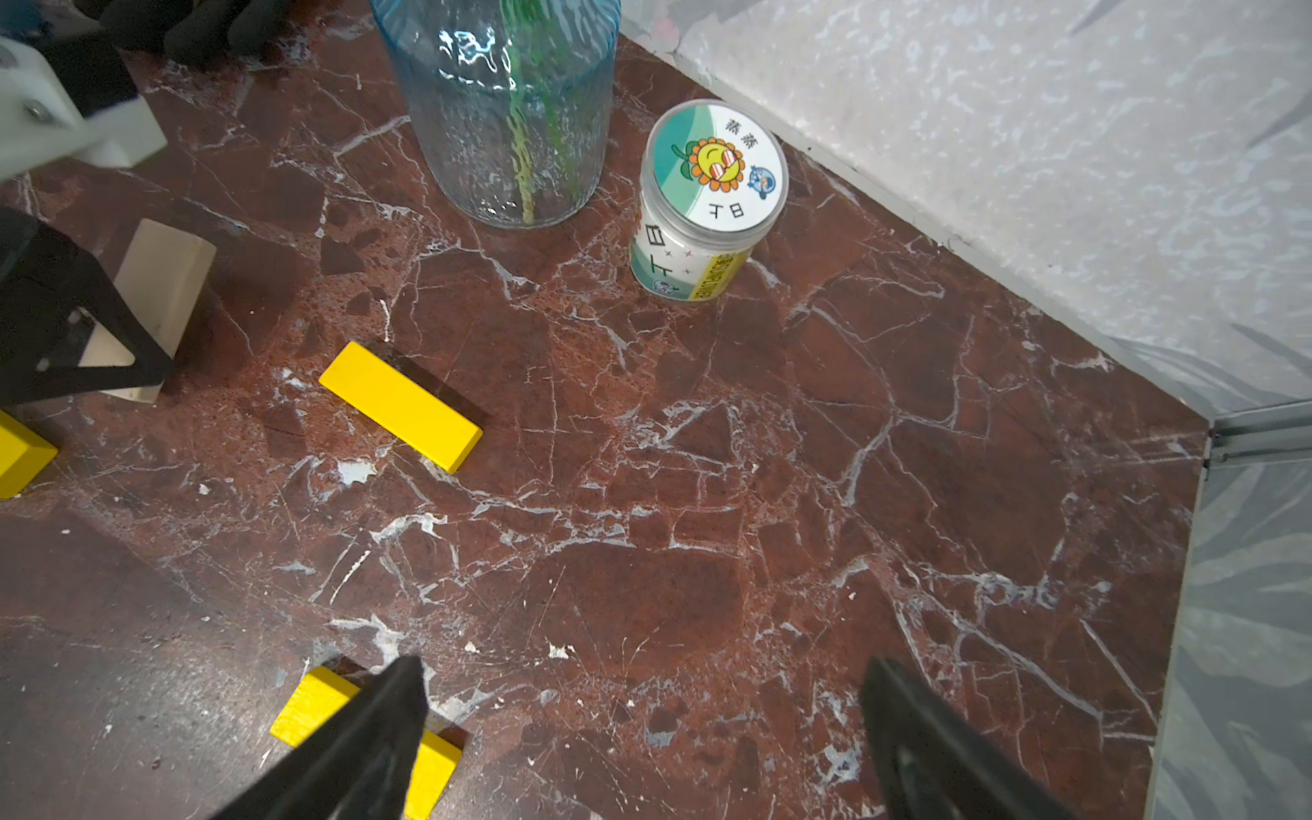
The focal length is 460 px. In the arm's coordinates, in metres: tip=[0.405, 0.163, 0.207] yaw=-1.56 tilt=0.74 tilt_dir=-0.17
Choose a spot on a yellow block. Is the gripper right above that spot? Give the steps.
Yellow block: at (412, 414)
Going straight down, the gripper lands at: (594, 584)
Error right in the picture ≈ -0.112 m
Error up in the picture ≈ 0.091 m
Picture right, in the arm's axes = (cos(yaw), sin(yaw)) = (cos(-1.56), sin(-1.56)) = (0.011, -1.000)
Picture up, in the arm's axes = (-sin(yaw), cos(yaw)) = (1.000, 0.011)
Move = error right · picture right + error up · picture up = -0.112 · (0.011, -1.000) + 0.091 · (1.000, 0.011) = (0.090, 0.113) m
Goal = tip + move = (0.405, 0.163) + (0.090, 0.113) = (0.495, 0.276) m
Length of the move = √(0.090² + 0.113²) = 0.144 m
Lined up (within 0.02 m)? 0.144 ≥ 0.02, so no
